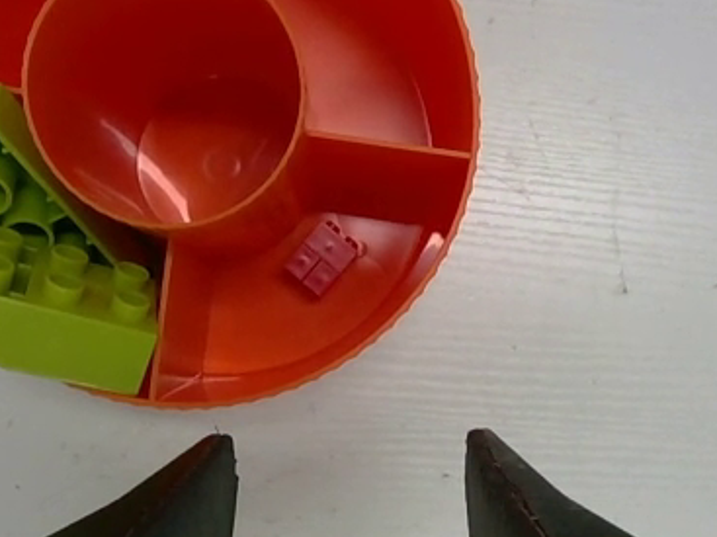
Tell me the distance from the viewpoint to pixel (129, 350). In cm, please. 18.8 cm, roughly.
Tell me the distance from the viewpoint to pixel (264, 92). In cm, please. 26.6 cm, roughly.
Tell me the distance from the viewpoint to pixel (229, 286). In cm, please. 26.3 cm, roughly.
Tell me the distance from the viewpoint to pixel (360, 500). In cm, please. 28.7 cm, roughly.
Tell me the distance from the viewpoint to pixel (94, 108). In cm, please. 21.8 cm, roughly.
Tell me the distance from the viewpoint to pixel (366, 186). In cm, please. 23.2 cm, roughly.
